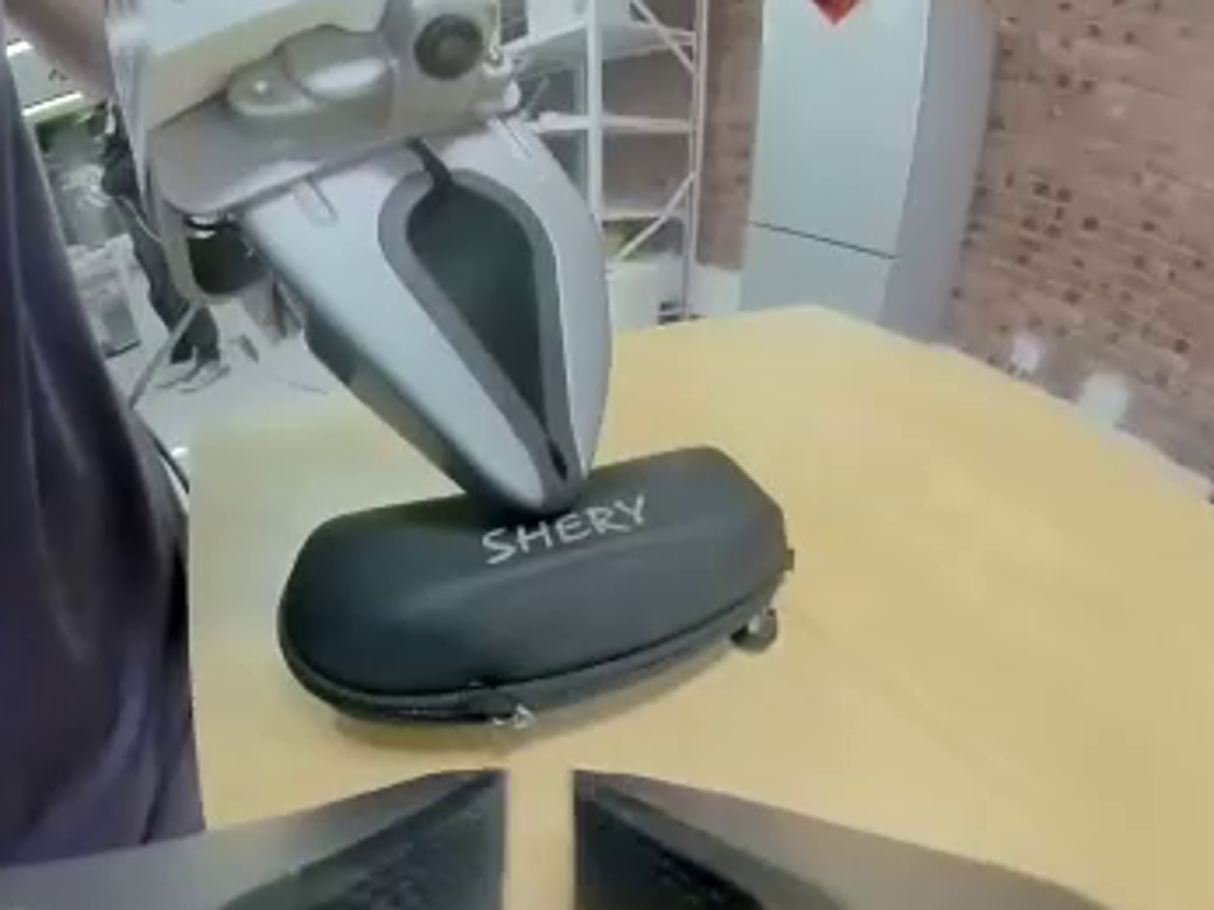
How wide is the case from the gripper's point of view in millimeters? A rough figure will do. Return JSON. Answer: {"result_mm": 49}
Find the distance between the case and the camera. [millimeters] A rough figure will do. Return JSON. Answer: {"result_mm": 127}
